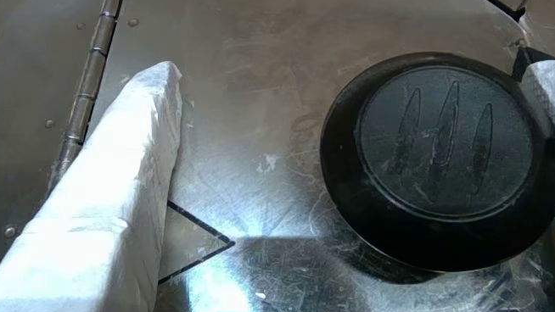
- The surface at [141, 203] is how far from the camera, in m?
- The camera is 0.091 m from the surface at [141, 203].
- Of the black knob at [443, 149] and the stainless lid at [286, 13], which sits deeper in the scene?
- The stainless lid is further away.
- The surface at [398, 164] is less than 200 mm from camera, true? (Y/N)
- Y
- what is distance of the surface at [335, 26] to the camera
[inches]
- Depth: 5.0 in.
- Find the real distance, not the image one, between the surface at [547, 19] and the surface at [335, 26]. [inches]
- The distance is about 2.0 in.
